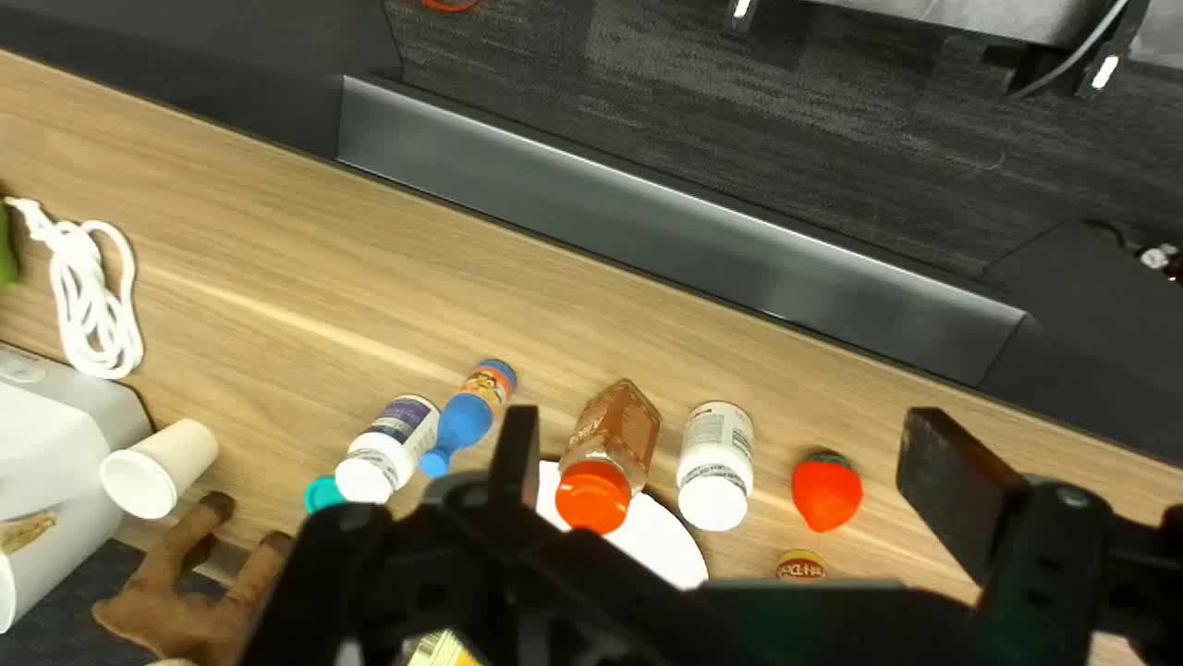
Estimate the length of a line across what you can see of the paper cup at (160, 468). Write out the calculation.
Physical span ≈ 5.5 cm
Opposite edges: (147, 439), (176, 500)
Apparent span = √((176 − 147)² + (500 − 439)²) = 68 px
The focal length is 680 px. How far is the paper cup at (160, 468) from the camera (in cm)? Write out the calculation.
Distance = focal length × physical span / apparent span = 680 × 5.5 / 68 = 55.0 cm
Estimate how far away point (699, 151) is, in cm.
144.2
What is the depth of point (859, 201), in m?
1.413
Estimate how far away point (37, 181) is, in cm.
51.1
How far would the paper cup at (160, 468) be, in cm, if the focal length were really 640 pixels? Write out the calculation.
Distance = focal length × physical span / apparent span = 640 × 5.5 / 68 = 51.8 cm
